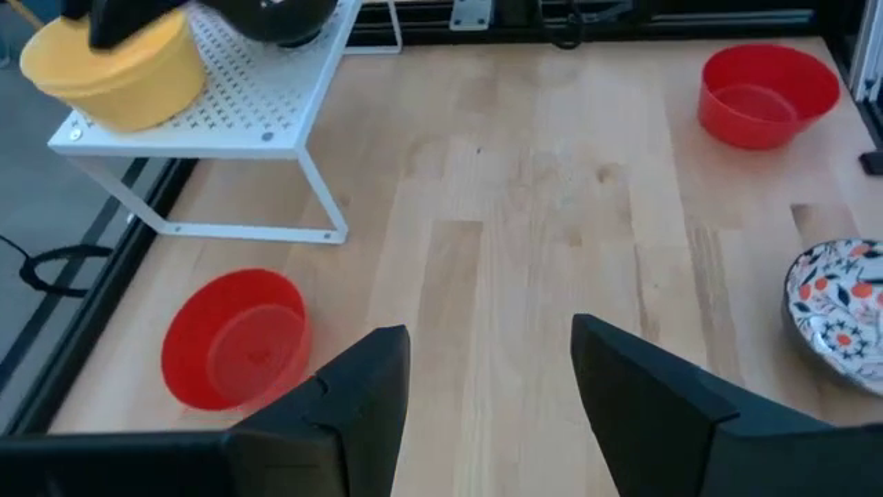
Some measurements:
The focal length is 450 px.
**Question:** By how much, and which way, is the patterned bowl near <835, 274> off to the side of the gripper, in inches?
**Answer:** Best guess: 11.3 inches to the right.

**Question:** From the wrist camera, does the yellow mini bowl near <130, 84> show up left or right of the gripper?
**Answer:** Left, that's it.

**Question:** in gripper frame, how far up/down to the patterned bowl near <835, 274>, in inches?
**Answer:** The up/down move of the end effector in its own frame that lines it up with the patterned bowl near <835, 274> is 2.9 inches down.

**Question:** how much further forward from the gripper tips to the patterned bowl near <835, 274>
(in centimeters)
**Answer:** Close to 21.5 centimeters.

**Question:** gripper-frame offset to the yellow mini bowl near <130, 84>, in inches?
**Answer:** Shift 9.2 inches to the left, 2.4 inches up and 9.3 inches forward.

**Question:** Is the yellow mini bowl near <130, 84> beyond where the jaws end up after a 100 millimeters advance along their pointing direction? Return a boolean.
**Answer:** true

